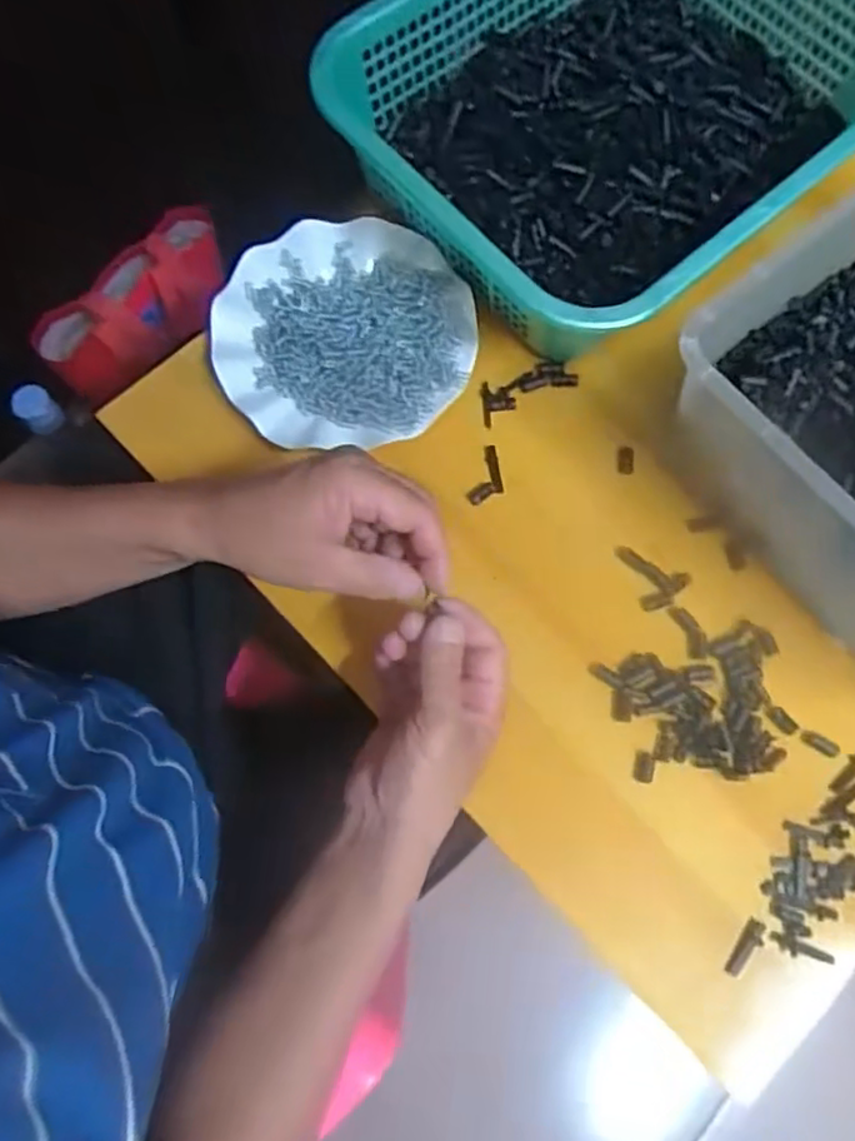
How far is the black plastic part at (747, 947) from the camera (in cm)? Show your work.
Edges: (761, 921), (730, 976)
Physical size: about 3.7 cm
Size in pixels = sqrt((761 - 730)^2 + (976 - 921)^2) = 63 px
Focal length: about 780 px
Depth = focal length * physical size / size in pixels = 780 * 3.7 / 63 = 45.8 cm
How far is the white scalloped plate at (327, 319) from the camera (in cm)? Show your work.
Edges: (209, 333), (479, 333)
Physical size: about 19.4 cm
Size in pixels = 479 - 209 = 270 px
Depth = focal length * physical size / size in pixels = 780 * 19.4 / 270 = 56.0 cm
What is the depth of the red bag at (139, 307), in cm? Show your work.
Edges: (45, 363), (213, 223)
Physical size: about 25.7 cm
Size in pixels = sqrt((213 - 45)^2 + (363 - 223)^2) = 219 px
Depth = focal length * physical size / size in pixels = 780 * 25.7 / 219 = 91.5 cm
